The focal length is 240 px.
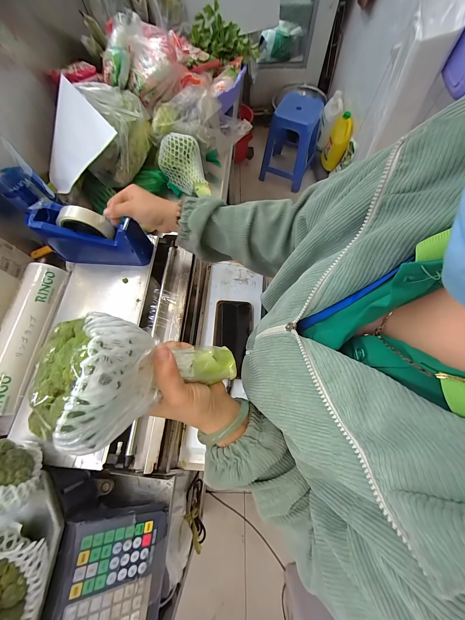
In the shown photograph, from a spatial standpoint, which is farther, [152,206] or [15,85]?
[15,85]

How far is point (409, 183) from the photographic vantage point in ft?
0.626

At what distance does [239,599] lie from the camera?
1.014 meters

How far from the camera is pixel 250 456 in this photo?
25.1 centimetres

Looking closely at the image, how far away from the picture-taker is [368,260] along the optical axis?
0.212 meters

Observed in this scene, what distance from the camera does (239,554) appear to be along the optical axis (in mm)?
1085

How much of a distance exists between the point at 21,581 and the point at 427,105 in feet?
5.215

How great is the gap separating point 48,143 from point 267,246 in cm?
70.9

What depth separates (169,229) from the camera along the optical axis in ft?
1.359

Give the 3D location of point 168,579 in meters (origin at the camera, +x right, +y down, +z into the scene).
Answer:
(-0.162, 0.688, 0.604)

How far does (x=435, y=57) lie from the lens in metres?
0.690

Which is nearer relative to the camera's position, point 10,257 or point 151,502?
point 151,502

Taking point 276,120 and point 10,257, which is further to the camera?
point 276,120

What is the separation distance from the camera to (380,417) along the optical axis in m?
0.169

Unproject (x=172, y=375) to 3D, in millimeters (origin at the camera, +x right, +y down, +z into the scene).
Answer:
(-57, 63, 225)

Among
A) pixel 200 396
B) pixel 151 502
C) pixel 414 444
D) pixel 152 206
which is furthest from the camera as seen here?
pixel 151 502

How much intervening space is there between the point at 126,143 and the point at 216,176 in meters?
0.271

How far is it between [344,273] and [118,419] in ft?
0.771

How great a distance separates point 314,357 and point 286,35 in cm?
238.3

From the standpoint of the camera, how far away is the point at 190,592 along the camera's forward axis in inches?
38.71

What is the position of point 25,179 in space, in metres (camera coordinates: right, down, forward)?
(-0.460, -0.290, 0.526)

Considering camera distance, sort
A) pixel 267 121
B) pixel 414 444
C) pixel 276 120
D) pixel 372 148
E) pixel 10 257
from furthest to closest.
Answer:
1. pixel 267 121
2. pixel 276 120
3. pixel 372 148
4. pixel 10 257
5. pixel 414 444

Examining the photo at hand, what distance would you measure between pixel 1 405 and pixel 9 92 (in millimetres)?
683
